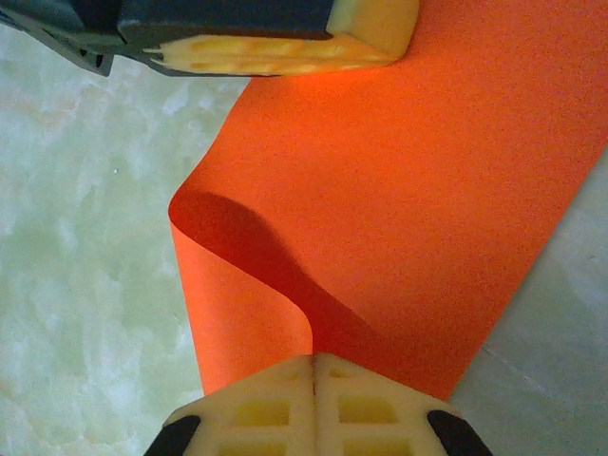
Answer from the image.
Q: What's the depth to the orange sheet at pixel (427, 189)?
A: 9.2 cm or so.
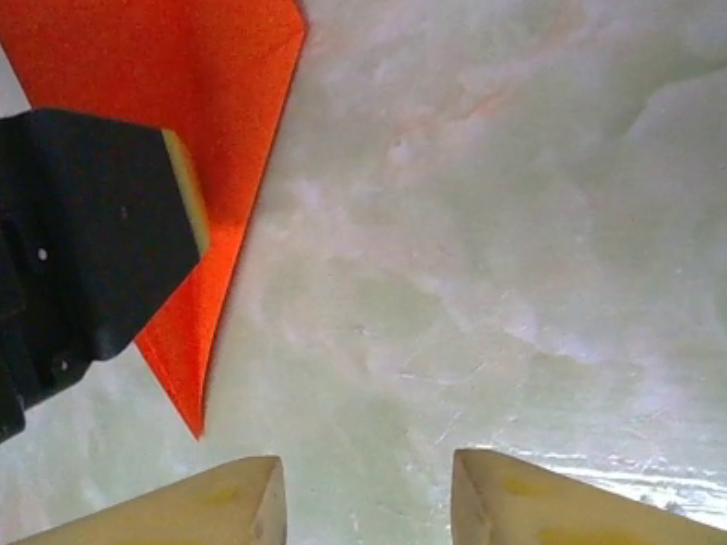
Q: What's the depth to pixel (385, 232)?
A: 18.1 cm or so.
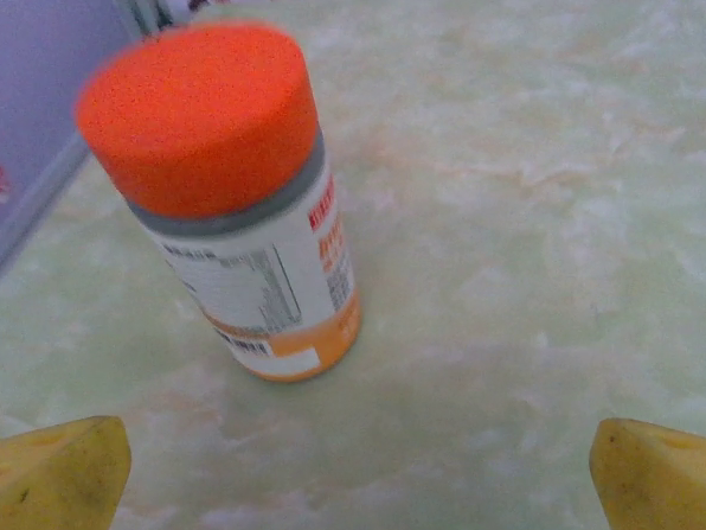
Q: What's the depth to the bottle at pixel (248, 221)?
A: 10.6 cm or so.
